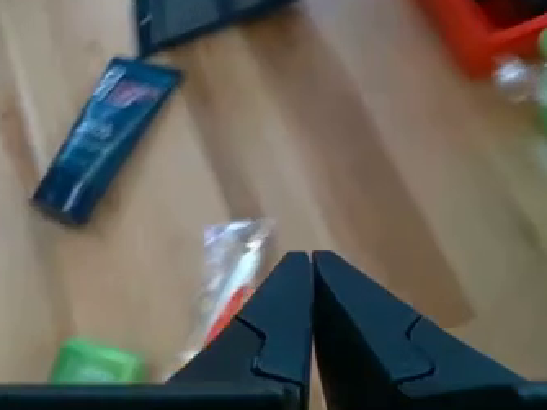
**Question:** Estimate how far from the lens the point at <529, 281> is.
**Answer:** About 24.2 centimeters.

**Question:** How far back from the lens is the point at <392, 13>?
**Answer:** I'd estimate 29.3 centimeters.

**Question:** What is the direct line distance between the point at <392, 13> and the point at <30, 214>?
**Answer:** Close to 22.5 centimeters.

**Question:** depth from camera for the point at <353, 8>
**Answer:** Maybe 29.7 centimeters.

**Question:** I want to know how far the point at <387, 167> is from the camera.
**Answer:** About 26.6 centimeters from the camera.

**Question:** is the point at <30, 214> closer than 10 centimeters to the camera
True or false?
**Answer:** false

